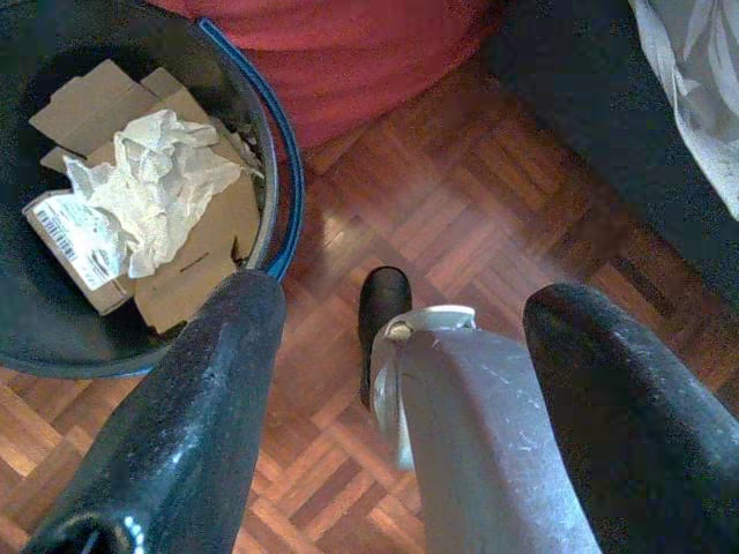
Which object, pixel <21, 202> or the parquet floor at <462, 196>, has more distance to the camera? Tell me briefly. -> That's the parquet floor at <462, 196>.
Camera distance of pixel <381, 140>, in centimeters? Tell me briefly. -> The camera is 62.4 cm from pixel <381, 140>.
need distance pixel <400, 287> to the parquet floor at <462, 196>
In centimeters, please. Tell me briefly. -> 15.2 cm
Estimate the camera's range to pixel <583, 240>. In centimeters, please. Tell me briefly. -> It's 63.3 cm away.
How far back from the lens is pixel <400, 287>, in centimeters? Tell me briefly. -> 60.1 cm.
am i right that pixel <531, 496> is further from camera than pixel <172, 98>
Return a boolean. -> False
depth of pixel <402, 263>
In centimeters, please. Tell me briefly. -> It's 62.5 cm away.
